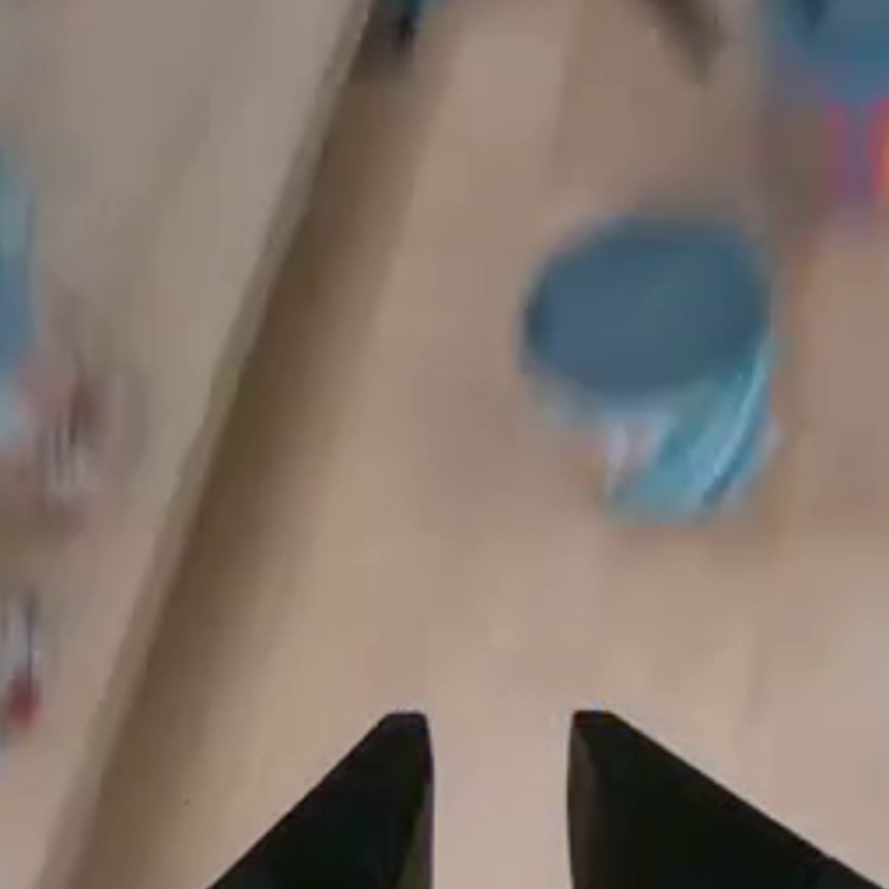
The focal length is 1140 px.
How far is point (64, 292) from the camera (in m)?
0.406
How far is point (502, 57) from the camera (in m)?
0.428
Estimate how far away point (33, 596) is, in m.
0.331
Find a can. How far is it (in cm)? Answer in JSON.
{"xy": [645, 351], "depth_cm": 28.3}
